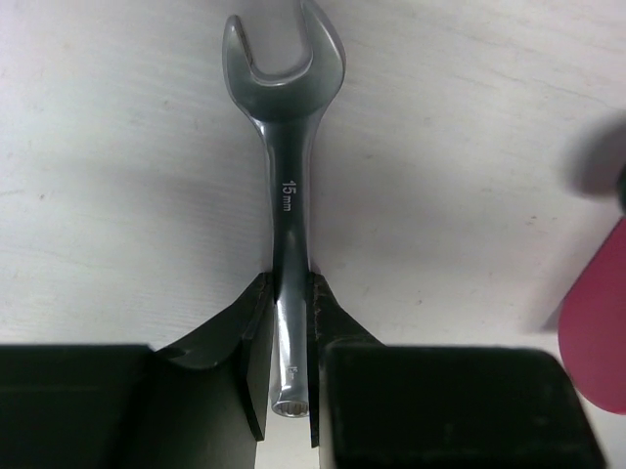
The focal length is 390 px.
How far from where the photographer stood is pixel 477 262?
0.478ft

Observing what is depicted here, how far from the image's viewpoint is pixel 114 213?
126mm

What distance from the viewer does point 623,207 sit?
11.1 centimetres

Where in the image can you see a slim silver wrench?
[286, 187]

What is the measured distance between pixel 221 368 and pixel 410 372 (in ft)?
0.12

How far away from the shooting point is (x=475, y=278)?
0.15 m

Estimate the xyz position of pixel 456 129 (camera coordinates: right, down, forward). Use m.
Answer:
(0.044, -0.032, 0.112)

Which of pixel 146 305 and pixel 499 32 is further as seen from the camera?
pixel 146 305

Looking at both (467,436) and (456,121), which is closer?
(467,436)

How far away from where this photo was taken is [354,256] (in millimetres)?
142

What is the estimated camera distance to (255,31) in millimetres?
94

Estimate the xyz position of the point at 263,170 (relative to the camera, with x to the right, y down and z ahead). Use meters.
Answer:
(-0.013, -0.021, 0.119)

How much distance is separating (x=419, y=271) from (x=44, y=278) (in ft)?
0.47

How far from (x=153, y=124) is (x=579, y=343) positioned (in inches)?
6.89

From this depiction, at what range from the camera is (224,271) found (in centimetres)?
14.4

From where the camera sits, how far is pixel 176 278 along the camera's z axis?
14.6cm

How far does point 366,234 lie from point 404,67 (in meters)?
0.06

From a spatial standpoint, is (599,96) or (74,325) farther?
(74,325)
